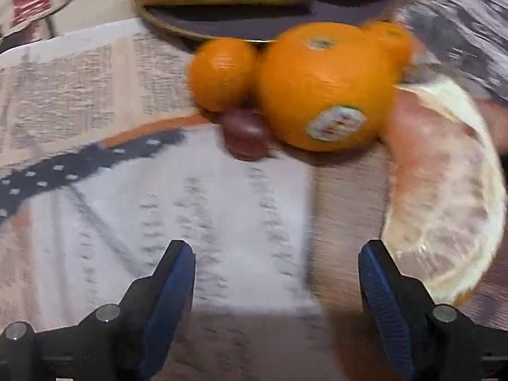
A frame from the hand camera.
(1) Which one is closer to the lens, the dark round plate at (250, 22) or the big orange at (326, 89), in this image?
Solution: The big orange is the nearer one.
(2) Ignore everything else; how wide is the big orange at (326, 89), in centimeters?
Solution: Somewhere near 6 cm.
